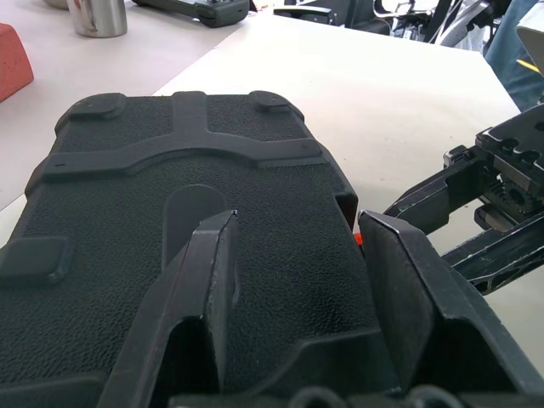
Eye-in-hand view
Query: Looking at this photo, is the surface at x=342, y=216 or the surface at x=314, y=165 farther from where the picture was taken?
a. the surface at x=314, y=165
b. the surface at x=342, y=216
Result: a.
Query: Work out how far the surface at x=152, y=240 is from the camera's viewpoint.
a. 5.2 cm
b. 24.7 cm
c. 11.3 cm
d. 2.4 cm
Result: c.
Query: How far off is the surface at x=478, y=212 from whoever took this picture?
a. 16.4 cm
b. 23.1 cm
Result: a.
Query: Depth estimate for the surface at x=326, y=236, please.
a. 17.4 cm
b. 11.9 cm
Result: b.
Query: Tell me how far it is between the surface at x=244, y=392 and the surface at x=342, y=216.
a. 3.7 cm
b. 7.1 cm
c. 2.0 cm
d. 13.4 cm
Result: b.
